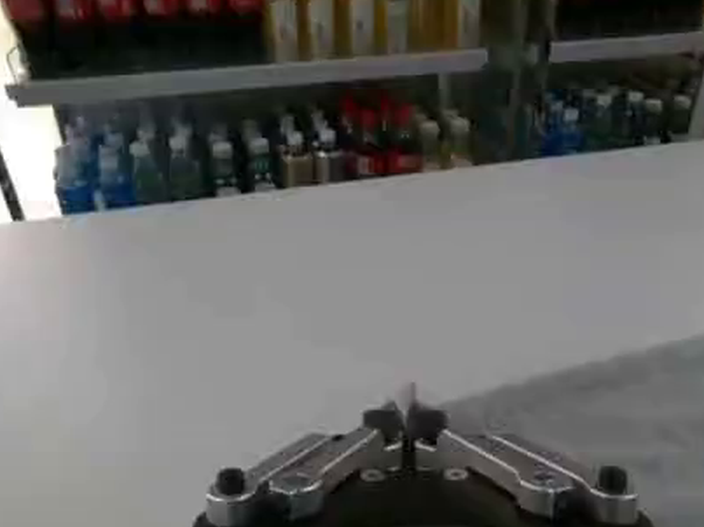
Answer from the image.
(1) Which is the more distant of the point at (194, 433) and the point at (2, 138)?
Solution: The point at (2, 138).
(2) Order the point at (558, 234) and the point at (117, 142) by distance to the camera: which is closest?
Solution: The point at (558, 234).
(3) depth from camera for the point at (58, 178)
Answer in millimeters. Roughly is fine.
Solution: 1116 mm.
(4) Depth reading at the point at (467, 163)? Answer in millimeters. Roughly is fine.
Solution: 1267 mm.
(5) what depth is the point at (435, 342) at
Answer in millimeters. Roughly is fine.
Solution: 265 mm.
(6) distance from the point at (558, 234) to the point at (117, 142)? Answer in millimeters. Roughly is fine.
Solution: 1034 mm.
